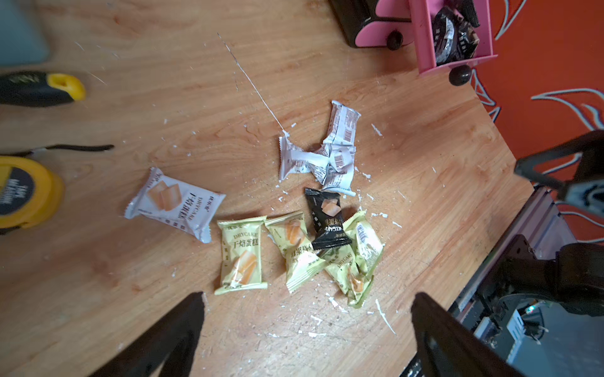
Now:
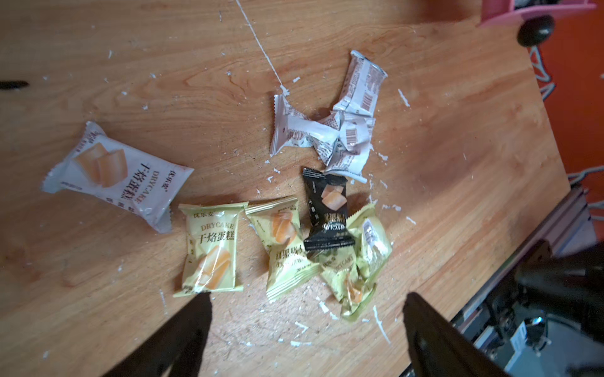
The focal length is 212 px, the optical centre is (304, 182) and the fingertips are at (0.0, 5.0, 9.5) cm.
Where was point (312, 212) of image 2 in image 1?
[316, 221]
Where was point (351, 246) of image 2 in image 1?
[349, 244]
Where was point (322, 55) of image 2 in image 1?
[311, 106]
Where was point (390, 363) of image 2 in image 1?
[397, 352]
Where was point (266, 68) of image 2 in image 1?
[271, 119]
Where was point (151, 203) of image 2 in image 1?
[198, 221]
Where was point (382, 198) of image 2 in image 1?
[370, 207]
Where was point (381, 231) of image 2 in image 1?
[372, 232]
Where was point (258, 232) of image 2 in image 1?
[275, 239]
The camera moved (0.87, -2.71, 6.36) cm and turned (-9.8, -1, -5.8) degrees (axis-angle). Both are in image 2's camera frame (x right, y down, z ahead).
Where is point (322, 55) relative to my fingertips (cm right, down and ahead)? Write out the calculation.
In image 1: (311, 106)
Lens distortion: small
Without the rotation = (311, 106) rotated by (9.8, 1, 5.8) degrees = (326, 63)
Disparity in y = 63 - 55 = 8 px, too small to triangulate
Estimated depth ≈ 25.0 cm
Right of the camera ≈ 2.1 cm
Down from the camera ≈ -14.0 cm
Offset = (right, down, depth) - fingertips = (2.1, -14.0, 25.0) - (0.0, 5.0, 9.5) = (2.1, -19.0, 15.5) cm
Is that point where the fingertips would close? no
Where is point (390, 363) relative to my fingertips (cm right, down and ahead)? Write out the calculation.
In image 1: (397, 352)
Lens distortion: small
Without the rotation = (397, 352) rotated by (9.8, 1, 5.8) degrees = (377, 307)
Disparity in y = 307 - 363 = -56 px
Pixels from centre = 307 - 182 = 125 px
Depth = (focal length * move down - pixels from centre * move ahead) / disparity = (212 * (-2.71) - 125 * 6.36) / (-56) = (-574.52 - 795) / (-56) = -1369.52 / (-56) = 24.5 cm
Right of the camera ≈ 9.9 cm
Down from the camera ≈ 19.7 cm
Offset = (right, down, depth) - fingertips = (9.9, 19.7, 24.5) - (0.0, 5.0, 9.5) = (9.9, 14.7, 15.0) cm
Is that point where the fingertips would close? no
